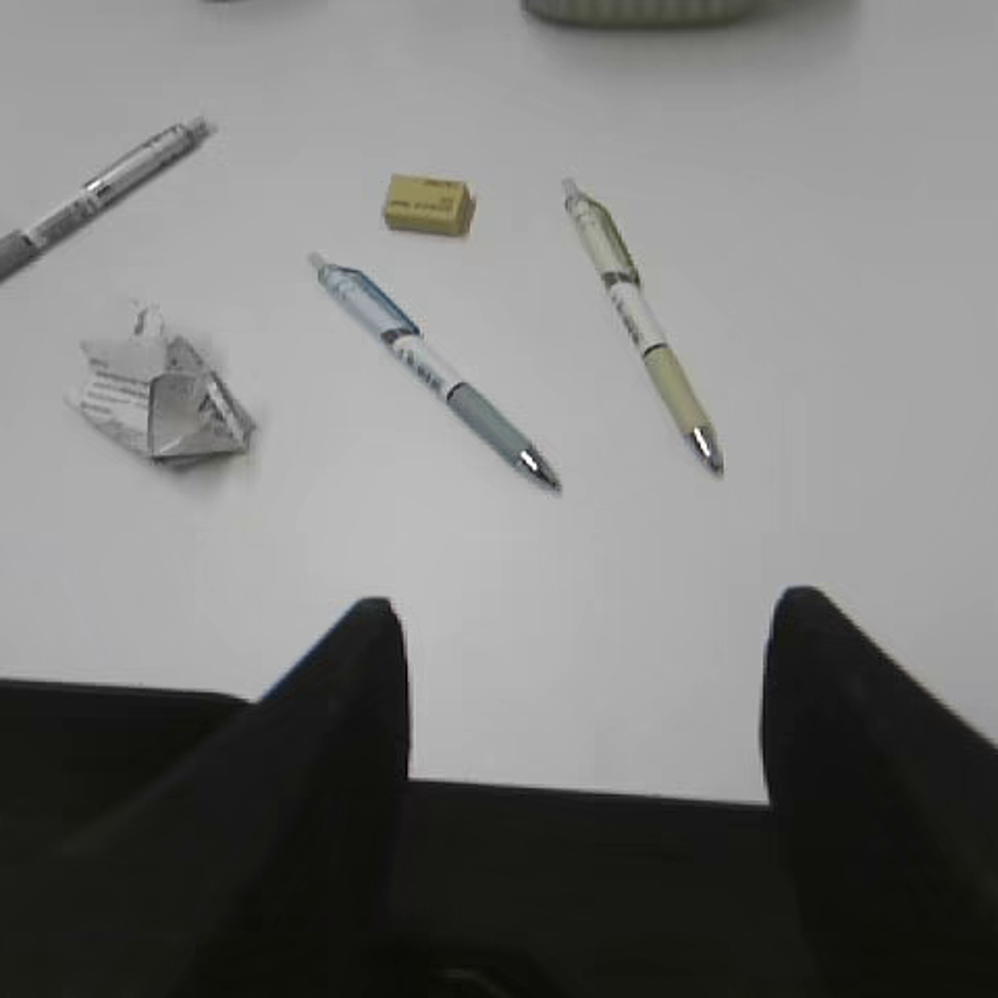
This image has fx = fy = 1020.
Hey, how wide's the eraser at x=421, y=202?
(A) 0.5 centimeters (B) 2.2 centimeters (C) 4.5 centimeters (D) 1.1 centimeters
(B) 2.2 centimeters
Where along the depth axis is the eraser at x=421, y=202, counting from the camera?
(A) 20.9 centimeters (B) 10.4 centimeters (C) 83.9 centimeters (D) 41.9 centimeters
(D) 41.9 centimeters
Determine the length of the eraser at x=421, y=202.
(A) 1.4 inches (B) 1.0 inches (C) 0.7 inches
(A) 1.4 inches
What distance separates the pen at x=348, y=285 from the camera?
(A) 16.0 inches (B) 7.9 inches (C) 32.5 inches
(A) 16.0 inches
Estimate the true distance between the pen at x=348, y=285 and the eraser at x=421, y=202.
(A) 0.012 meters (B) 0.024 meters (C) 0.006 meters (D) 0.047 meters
(D) 0.047 meters
